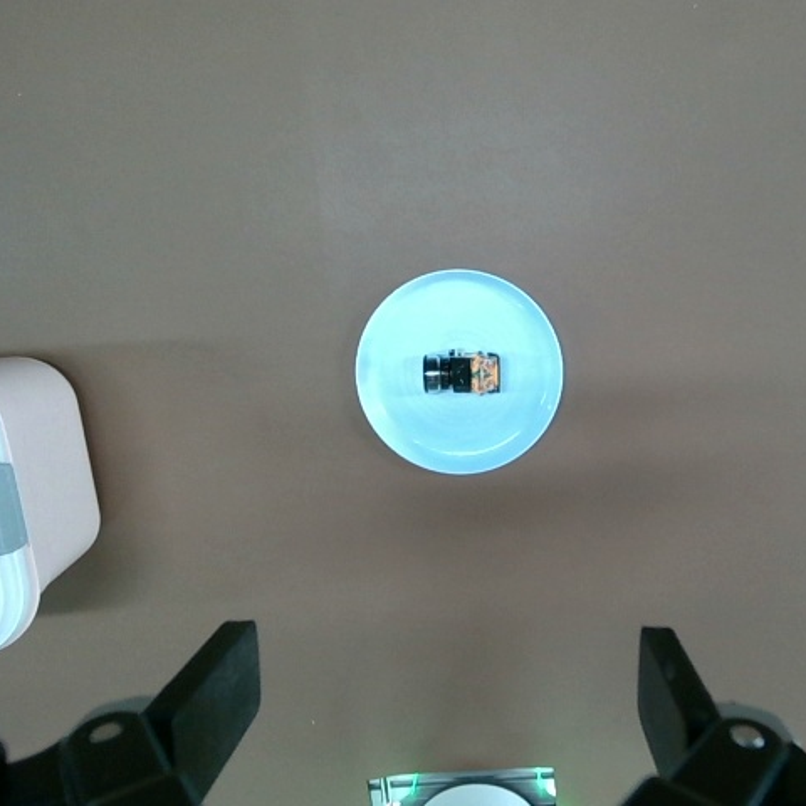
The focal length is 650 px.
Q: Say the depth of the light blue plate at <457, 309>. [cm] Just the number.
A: 58.6
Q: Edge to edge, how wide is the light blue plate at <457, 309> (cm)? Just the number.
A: 18.4
